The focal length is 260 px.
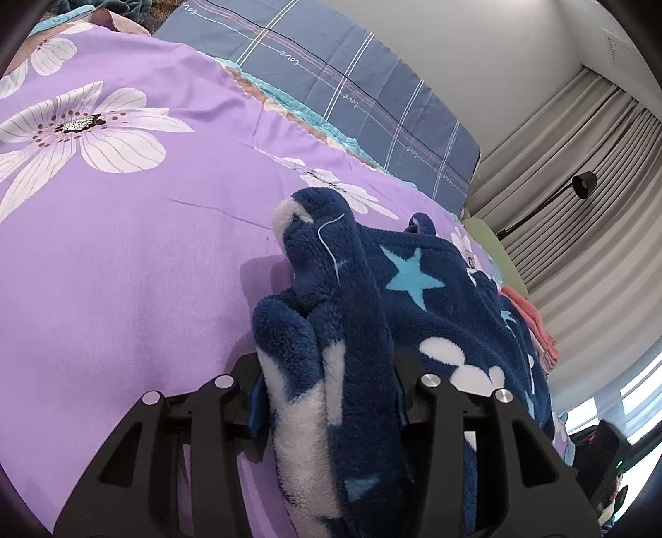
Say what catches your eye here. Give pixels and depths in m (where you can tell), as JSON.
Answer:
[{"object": "black lamp", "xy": [584, 184]}, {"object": "purple flowered bedspread", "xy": [124, 248], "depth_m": 0.089}]

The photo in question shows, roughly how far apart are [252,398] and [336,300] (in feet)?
0.145

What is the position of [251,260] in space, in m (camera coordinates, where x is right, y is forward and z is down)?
(-0.042, 0.135, -0.005)

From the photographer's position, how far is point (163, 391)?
6.9cm

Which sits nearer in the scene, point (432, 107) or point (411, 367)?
point (411, 367)

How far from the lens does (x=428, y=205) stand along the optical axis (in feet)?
2.182

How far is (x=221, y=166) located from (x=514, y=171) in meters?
1.699

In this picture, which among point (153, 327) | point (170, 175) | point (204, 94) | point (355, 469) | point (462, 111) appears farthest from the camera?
point (462, 111)

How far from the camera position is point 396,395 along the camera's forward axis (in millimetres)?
73

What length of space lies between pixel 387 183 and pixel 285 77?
0.421 metres

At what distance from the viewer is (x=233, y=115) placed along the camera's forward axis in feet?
1.195

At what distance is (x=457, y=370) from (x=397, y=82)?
102.9 centimetres

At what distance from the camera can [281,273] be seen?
14.4 centimetres

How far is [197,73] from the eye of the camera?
0.960 feet

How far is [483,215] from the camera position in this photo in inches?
52.56

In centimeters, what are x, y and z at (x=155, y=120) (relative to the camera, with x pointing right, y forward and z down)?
(-16.1, 16.7, -13.9)

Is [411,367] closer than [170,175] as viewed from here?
Yes

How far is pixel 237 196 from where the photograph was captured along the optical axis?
160 mm
